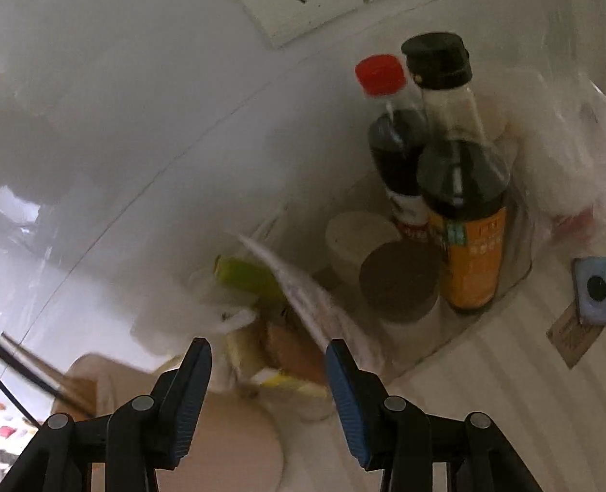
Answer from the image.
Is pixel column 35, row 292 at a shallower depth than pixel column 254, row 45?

no

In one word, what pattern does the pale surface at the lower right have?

Striped

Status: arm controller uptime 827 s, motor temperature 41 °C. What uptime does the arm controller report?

The arm controller reports an uptime of 827 s.

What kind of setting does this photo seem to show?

It looks like a kitchen counter against a pale, shiny wall, with bottles and bags on it.

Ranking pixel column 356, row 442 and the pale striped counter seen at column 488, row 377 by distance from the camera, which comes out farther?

the pale striped counter seen at column 488, row 377

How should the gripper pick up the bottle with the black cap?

Grip it firmly around the body and keep it upright, taking care not to knock the red-capped bottle beside it.

